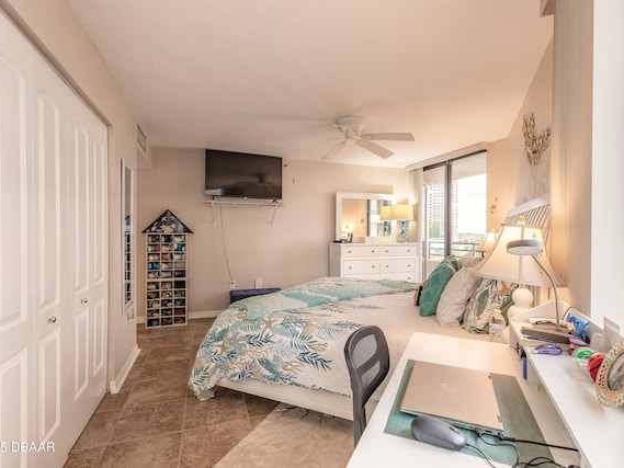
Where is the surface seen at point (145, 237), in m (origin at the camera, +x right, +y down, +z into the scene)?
(-2.22, 0.04, 4.28)

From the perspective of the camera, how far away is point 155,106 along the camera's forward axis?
2.98 metres

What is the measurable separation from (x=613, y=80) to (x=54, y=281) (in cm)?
252

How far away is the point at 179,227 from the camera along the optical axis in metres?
4.33

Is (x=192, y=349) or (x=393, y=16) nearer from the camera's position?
(x=393, y=16)

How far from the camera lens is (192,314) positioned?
180 inches

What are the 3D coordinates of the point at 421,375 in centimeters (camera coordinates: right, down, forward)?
(41, 52, 117)

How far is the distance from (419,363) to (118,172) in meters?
2.59

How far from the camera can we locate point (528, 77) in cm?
233

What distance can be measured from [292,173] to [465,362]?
414 centimetres

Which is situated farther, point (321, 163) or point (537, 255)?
point (321, 163)

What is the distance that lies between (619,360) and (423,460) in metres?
0.54

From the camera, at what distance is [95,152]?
2.16m

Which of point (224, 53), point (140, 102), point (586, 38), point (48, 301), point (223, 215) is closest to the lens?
point (586, 38)

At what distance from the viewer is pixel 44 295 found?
4.98 feet

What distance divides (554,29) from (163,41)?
2167 mm

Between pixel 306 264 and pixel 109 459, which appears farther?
pixel 306 264

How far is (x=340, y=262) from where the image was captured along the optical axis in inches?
193

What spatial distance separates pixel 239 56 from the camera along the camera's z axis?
2.11m

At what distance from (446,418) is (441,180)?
462 cm

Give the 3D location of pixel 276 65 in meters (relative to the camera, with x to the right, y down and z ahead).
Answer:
(-0.24, -1.17, 2.21)

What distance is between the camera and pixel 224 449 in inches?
73.6

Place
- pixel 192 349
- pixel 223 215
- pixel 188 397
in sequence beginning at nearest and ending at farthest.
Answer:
pixel 188 397
pixel 192 349
pixel 223 215
